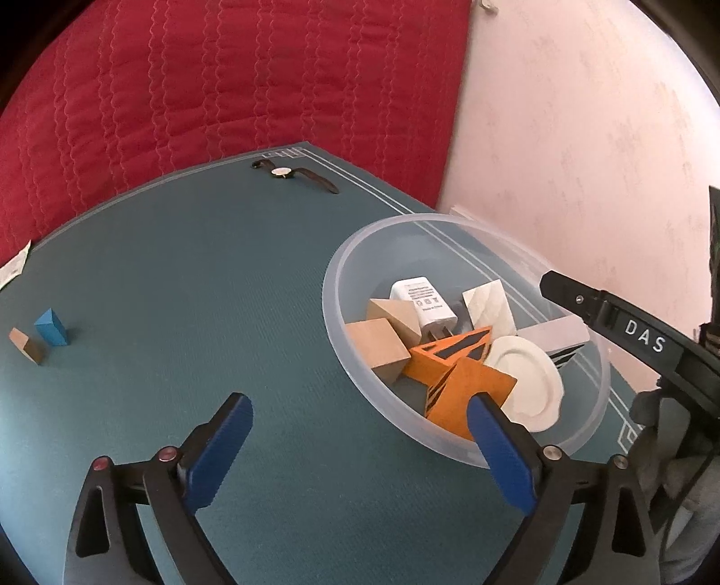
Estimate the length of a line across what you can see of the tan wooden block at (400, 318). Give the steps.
Actual size ≈ 3.4 cm
Endpoints: (373, 299), (421, 332)
Size in the image = √((421 - 373)² + (332 - 299)²) = 58 px
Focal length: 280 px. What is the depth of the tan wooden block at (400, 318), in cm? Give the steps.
Distance = focal length · actual size / size in the image = 280 · 3.4 / 58 = 16.4 cm
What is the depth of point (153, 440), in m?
0.116
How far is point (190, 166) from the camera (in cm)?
39.3
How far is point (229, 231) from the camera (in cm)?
25.4
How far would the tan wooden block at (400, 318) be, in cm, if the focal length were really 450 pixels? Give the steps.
Distance = focal length · actual size / size in the image = 450 · 3.4 / 58 = 26.4 cm
